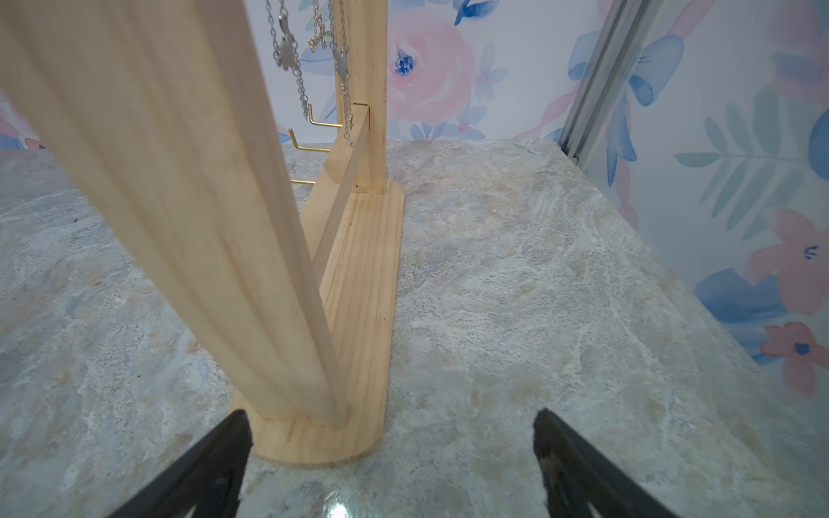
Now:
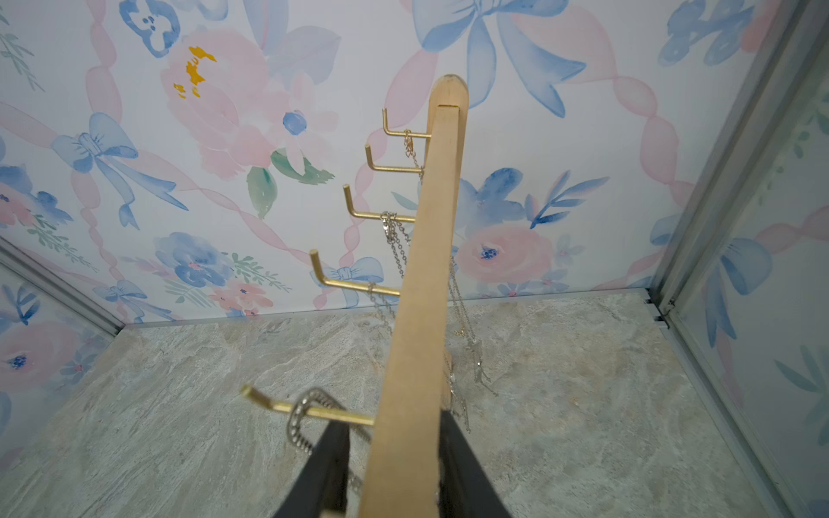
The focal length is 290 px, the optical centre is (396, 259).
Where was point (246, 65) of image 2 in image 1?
out of view
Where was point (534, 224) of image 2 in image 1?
[459, 17]
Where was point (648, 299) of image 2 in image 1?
[559, 146]
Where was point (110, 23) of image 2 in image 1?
out of view
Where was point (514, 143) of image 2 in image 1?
out of view
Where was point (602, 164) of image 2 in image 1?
out of view
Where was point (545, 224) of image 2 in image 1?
[471, 20]
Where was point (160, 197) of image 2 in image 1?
out of view
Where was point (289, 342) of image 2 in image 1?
hidden
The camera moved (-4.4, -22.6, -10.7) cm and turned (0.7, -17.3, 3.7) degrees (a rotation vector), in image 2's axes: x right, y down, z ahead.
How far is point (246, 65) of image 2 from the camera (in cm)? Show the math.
Match in image 1: out of view, so can't triangulate
Estimated depth ≈ 33.1 cm
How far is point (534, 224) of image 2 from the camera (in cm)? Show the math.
Match in image 1: (459, 17)
Lens distortion: small, but non-square pixels can throw off triangulation
Estimated depth ≈ 41.8 cm
